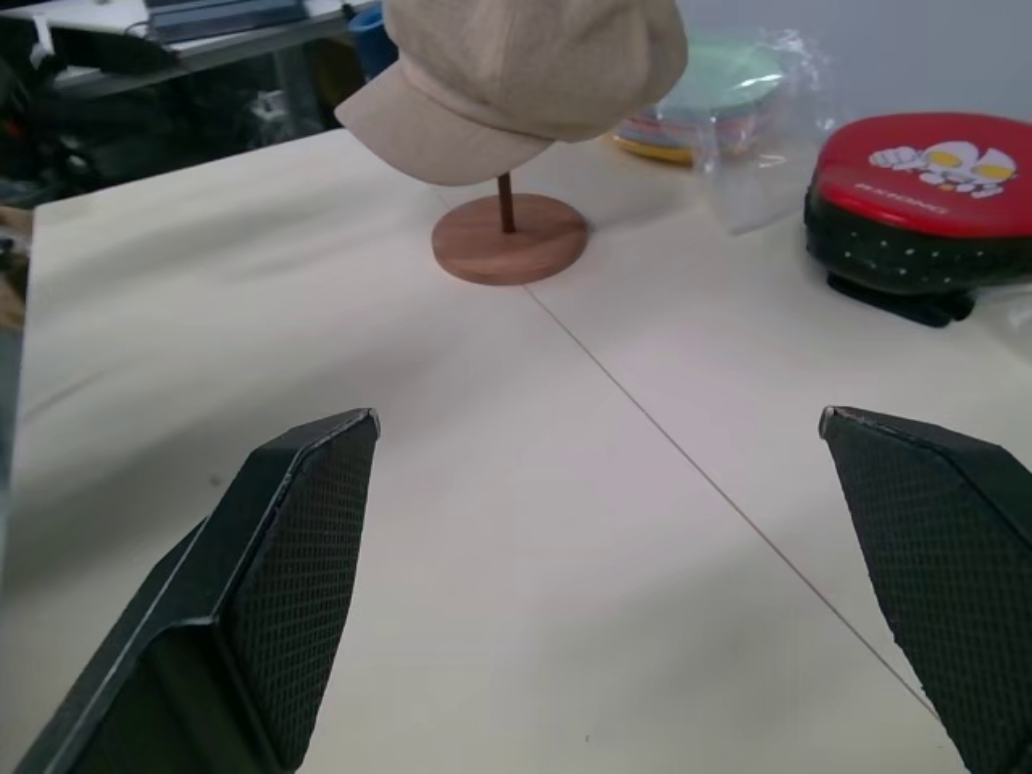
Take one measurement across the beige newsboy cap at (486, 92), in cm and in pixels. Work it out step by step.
True span ~ 23.2 cm
Endpoints: (358, 92), (666, 92)
Apparent span = 666 - 358 = 308 px
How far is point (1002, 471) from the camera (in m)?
0.069
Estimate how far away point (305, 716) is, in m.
0.071
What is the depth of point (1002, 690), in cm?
6.5
